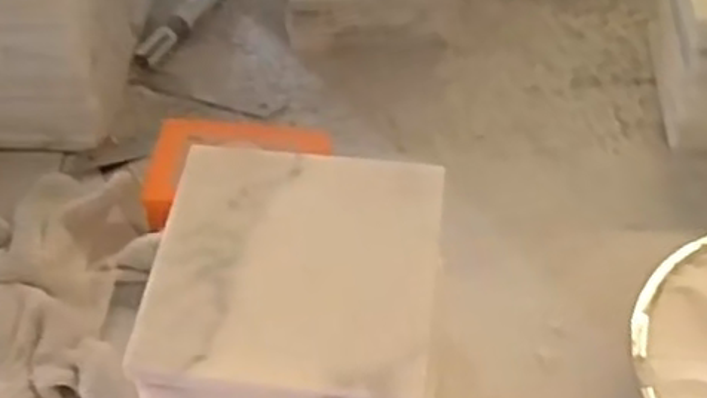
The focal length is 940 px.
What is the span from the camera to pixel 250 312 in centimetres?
32.8

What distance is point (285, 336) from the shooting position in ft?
1.056

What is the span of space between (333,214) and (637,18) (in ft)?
1.142

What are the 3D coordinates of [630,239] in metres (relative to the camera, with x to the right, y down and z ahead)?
(0.146, 0.022, 0.506)

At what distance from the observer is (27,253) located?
0.477 metres

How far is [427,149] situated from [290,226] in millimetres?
222

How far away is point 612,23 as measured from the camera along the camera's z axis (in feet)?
2.021

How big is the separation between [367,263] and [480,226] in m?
0.188

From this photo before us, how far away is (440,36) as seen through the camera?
61.2 cm

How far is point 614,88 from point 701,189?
8.7cm

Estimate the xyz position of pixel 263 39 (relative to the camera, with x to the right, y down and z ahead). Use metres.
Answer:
(-0.060, -0.106, 0.621)

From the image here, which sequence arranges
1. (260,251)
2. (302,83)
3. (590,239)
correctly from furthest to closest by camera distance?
(302,83) > (590,239) > (260,251)

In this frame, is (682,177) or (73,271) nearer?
(73,271)

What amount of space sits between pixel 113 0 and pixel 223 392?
0.328m

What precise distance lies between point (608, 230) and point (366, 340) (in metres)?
0.234

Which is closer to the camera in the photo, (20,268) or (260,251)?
(260,251)

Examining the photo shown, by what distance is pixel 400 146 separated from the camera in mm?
560

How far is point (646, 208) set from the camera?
52.0 centimetres

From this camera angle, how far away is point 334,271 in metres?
0.337

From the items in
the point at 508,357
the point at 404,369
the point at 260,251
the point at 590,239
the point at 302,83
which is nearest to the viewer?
the point at 404,369

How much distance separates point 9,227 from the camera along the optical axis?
49.0 cm

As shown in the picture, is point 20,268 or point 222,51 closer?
point 20,268

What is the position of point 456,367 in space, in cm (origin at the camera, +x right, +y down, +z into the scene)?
(4.9, 8.1, 45.6)
